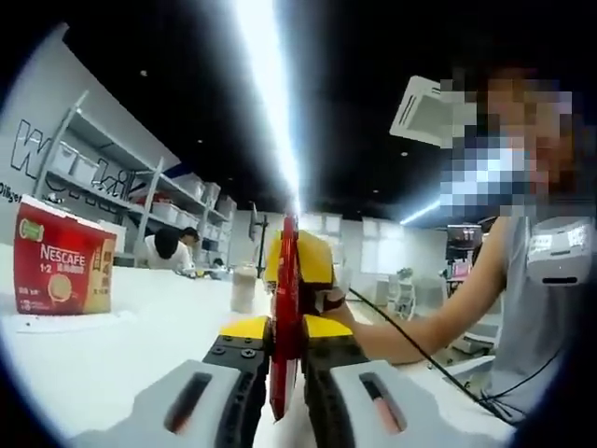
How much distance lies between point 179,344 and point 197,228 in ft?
11.179

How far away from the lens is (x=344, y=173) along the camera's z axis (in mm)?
3281

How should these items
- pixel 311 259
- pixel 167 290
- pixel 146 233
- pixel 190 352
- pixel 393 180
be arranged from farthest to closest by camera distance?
pixel 393 180 → pixel 146 233 → pixel 167 290 → pixel 190 352 → pixel 311 259

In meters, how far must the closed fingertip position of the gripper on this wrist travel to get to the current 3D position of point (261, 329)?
0.037

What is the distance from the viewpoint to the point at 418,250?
4.329m

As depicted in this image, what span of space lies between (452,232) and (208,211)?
4.127m

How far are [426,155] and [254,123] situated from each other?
2.473 metres

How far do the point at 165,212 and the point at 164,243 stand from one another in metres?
1.439

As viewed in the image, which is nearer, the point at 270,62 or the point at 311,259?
the point at 311,259

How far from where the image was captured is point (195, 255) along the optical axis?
126.04 inches

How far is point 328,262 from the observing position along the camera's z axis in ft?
0.443

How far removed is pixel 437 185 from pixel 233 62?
3.723 m

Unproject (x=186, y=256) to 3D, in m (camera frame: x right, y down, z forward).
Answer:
(-0.933, 0.256, 1.554)

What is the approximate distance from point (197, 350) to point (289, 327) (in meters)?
0.275

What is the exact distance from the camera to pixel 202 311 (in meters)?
0.487

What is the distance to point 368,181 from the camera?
340.0 centimetres

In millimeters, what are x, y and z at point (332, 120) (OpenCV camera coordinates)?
(492, -1280, 2097)

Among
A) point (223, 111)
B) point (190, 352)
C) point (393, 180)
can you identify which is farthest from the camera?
point (393, 180)

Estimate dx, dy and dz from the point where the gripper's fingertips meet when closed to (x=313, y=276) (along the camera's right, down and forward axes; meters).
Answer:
(0.018, -0.017, 0.007)

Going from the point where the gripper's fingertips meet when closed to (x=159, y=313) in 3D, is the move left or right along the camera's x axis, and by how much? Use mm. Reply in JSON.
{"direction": "left", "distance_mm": 315}

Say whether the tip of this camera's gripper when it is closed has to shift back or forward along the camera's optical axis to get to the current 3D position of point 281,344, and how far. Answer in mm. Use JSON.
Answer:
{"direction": "back", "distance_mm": 36}

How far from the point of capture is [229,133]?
8.215 ft

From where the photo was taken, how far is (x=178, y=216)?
263.2cm

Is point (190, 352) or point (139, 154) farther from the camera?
point (139, 154)

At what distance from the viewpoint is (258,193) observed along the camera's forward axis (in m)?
4.634

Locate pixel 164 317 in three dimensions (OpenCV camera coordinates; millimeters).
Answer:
(-287, 205, 344)
